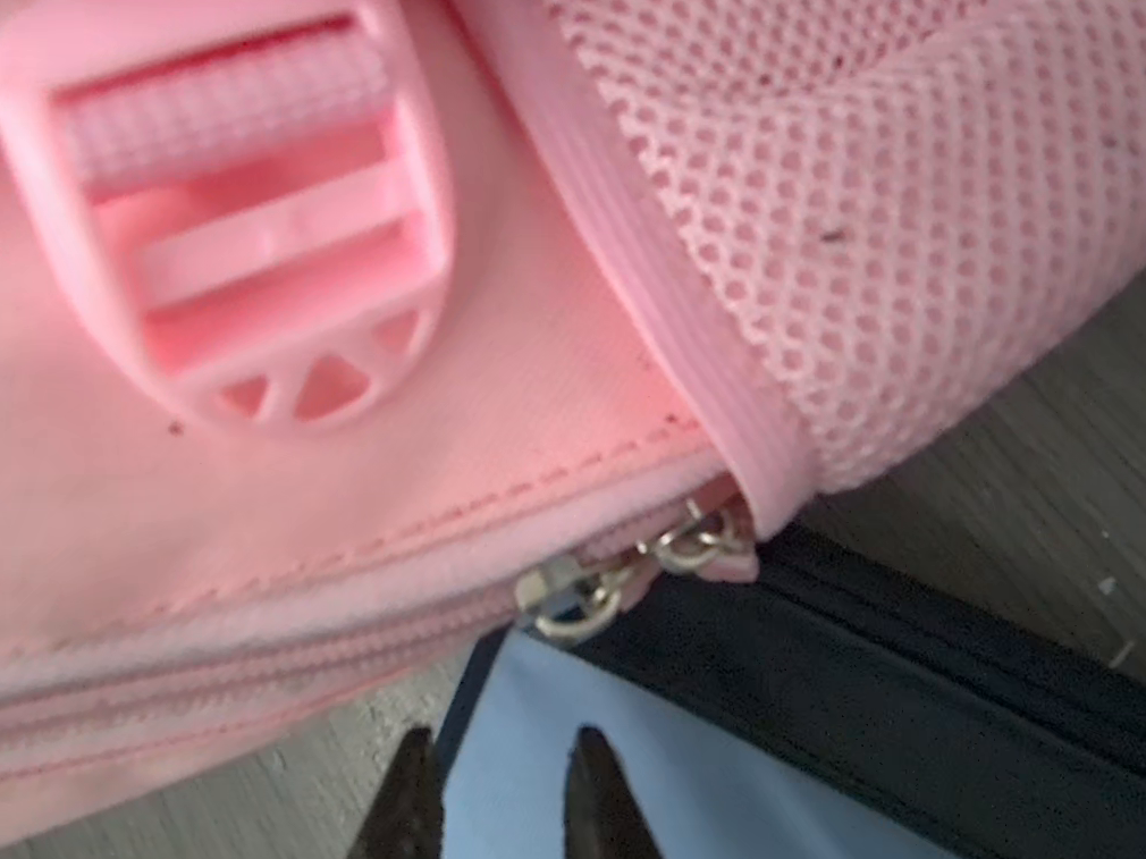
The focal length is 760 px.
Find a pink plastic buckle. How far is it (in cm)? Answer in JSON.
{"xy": [211, 114], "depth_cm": 5.9}
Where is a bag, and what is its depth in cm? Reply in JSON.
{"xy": [529, 260], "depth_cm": 7.7}
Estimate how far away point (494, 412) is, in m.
0.077
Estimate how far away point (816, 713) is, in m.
0.124
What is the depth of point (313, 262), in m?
0.067
